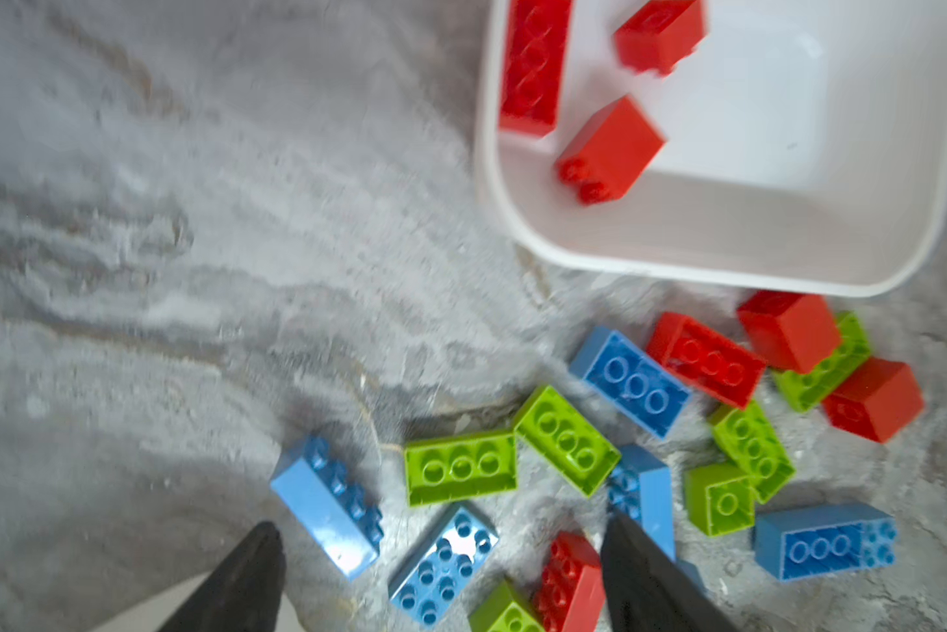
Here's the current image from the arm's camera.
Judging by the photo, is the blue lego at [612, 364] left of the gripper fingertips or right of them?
right
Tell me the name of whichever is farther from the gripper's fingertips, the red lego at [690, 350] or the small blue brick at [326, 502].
red lego
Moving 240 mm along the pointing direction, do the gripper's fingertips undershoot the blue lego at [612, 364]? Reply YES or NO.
NO
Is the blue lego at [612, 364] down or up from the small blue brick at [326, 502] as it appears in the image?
up
